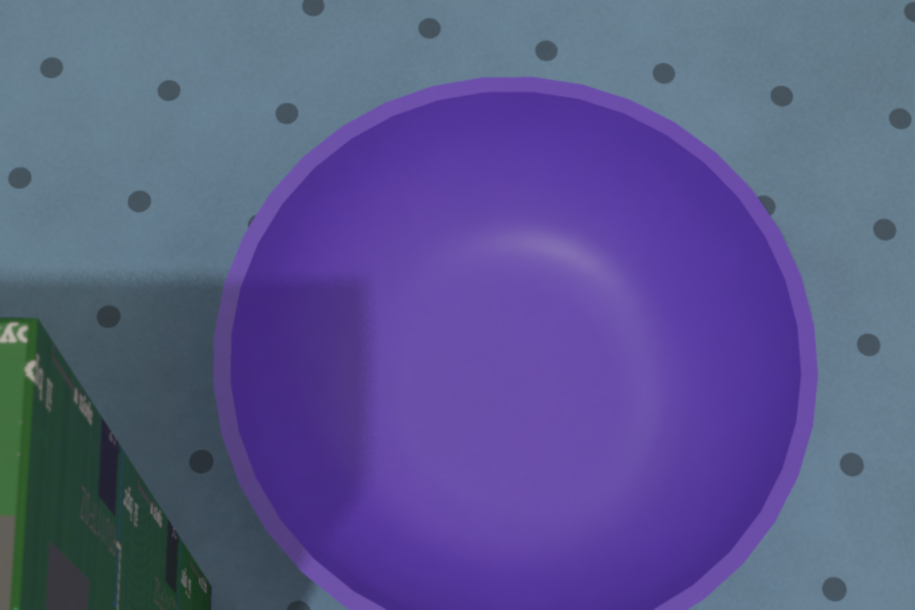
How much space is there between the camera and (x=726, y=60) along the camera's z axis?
1.269 ft

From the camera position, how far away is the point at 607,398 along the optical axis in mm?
361

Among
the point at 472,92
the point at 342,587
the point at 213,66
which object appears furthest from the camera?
the point at 213,66

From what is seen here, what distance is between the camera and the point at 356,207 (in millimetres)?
358

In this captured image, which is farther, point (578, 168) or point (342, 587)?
point (578, 168)

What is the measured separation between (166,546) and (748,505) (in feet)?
0.349

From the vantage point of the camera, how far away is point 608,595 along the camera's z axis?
1.106ft

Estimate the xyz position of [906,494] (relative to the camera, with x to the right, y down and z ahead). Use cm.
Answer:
(8.5, 3.6, 36.1)

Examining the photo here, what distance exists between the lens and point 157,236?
37.3 centimetres

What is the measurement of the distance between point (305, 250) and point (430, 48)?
0.190 feet

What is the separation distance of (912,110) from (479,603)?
0.136m

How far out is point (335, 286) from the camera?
35.9 centimetres

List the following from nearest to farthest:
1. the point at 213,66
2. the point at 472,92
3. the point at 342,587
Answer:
1. the point at 342,587
2. the point at 472,92
3. the point at 213,66

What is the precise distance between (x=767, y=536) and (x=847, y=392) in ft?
0.108

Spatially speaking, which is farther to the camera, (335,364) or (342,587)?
(335,364)

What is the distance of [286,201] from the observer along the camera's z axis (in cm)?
34.3

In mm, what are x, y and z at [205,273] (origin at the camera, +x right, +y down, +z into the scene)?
(-49, -6, 371)

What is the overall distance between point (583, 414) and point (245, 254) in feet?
0.235

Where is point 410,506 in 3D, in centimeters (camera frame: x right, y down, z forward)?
(-0.9, 3.8, 35.3)

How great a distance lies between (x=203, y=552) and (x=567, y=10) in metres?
0.132

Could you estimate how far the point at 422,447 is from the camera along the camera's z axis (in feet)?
1.172

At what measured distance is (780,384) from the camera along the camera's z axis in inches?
13.47
